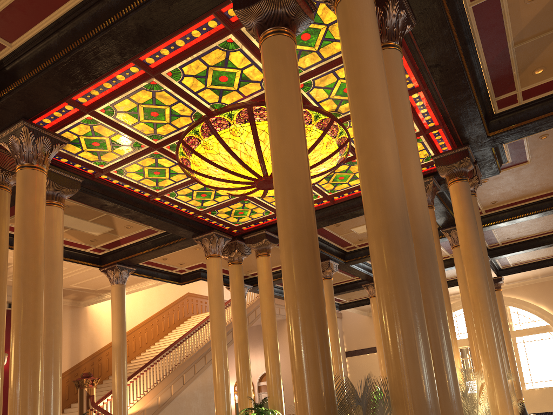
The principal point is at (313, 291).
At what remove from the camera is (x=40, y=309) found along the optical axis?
593cm

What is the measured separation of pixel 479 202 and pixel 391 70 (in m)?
7.81

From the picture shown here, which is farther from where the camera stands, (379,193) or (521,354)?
(521,354)

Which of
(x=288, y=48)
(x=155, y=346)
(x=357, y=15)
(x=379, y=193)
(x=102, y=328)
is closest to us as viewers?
(x=379, y=193)

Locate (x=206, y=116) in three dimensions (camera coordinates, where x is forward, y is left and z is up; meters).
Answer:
(6.84, 1.60, 2.54)

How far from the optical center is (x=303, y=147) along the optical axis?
14.0 ft

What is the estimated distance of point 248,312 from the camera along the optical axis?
19377 millimetres

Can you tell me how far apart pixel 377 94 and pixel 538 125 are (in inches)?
205

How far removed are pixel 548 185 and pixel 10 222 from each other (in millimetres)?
12040

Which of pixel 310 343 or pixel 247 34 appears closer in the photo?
pixel 310 343

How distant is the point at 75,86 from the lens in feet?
18.5

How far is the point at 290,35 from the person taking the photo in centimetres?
453

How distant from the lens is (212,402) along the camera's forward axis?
16457 millimetres

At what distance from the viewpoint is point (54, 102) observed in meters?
5.85

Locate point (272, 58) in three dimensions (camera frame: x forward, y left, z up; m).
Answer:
(4.42, 0.42, 2.19)

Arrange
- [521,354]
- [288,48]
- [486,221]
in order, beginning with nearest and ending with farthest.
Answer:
1. [288,48]
2. [486,221]
3. [521,354]

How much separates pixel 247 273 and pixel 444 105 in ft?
32.0

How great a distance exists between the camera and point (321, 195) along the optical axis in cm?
1006

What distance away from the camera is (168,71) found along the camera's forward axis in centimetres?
597

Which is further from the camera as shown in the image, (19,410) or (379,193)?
(19,410)

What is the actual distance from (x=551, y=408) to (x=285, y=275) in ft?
71.9

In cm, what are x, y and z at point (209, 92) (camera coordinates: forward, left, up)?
(644, 147, 273)

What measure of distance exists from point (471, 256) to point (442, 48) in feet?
11.4
